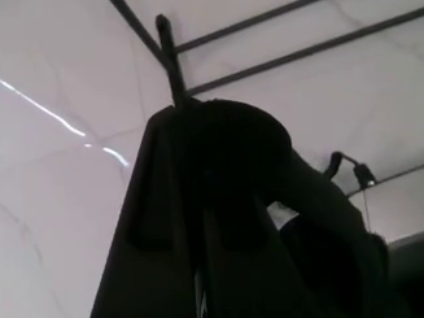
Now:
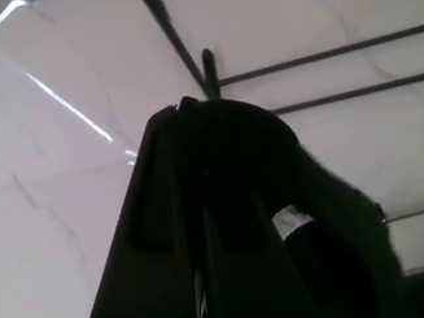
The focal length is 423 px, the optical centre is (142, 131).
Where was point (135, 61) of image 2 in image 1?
[85, 37]
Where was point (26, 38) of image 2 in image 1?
out of view
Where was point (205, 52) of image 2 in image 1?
[159, 18]
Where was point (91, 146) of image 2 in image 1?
[42, 133]
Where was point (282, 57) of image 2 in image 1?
[242, 16]
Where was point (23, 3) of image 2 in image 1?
out of view
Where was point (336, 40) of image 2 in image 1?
out of view
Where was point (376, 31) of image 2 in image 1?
out of view
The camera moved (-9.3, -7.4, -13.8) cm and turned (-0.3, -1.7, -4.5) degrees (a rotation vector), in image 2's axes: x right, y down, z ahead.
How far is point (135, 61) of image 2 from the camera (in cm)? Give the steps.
In image 1: (85, 37)
Lens distortion: small
With the camera's turn undone = (85, 37) rotated by (0.3, 1.7, 4.5) degrees = (105, 31)
Parallax in x = 105 - 135 = -30 px
Pixels from centre = 105 - 142 = -37 px
Depth = (focal length * move right - pixels from centre * move ahead) / parallax = (423 * (-9.3) - (-37) * (-13.8)) / (-30) = (-3933.9 - 510.6) / (-30) = -4444.5 / (-30) = 148.2 cm
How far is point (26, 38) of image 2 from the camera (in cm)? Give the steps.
In image 1: out of view, so can't triangulate
Depth ≈ 173.7 cm
